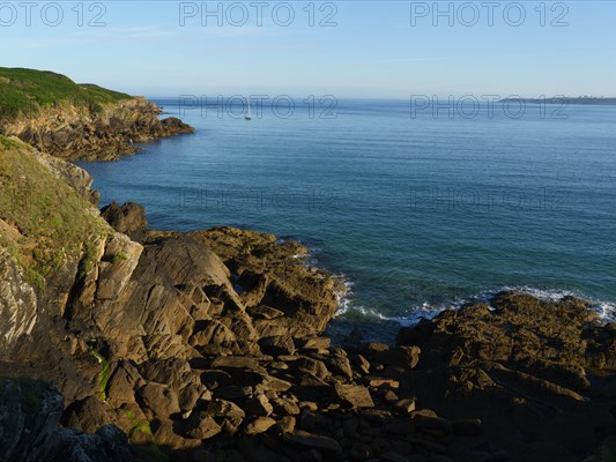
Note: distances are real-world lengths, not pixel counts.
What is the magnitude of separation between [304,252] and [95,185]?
40279mm

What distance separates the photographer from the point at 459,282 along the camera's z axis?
4595 cm

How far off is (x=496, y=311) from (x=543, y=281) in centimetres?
884

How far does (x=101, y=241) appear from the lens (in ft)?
95.6

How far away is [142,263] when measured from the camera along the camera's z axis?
31.2m

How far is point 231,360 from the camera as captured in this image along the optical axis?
95.4 ft

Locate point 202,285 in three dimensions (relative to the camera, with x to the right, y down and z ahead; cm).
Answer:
(-719, 375, 3555)

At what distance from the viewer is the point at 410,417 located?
26.2 meters

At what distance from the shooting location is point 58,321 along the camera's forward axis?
2592 cm

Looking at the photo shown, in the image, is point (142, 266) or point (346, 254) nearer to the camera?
point (142, 266)

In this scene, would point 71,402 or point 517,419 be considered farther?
point 517,419

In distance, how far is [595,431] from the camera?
24.9m

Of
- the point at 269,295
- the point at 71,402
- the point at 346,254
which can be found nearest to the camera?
the point at 71,402

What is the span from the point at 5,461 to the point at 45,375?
9012 mm

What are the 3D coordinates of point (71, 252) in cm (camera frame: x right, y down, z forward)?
(-1259, 114, 2746)

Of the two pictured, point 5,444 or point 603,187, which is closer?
point 5,444

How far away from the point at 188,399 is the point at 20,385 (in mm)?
10628

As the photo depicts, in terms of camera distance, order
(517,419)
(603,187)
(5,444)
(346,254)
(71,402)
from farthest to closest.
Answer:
(603,187) → (346,254) → (517,419) → (71,402) → (5,444)

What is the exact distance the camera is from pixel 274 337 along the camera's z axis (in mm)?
32701

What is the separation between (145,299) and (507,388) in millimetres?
20822

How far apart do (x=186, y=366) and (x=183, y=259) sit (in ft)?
35.3

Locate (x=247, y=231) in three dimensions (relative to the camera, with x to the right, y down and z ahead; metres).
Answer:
(-6.30, 0.06, 54.62)

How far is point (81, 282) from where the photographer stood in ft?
90.4
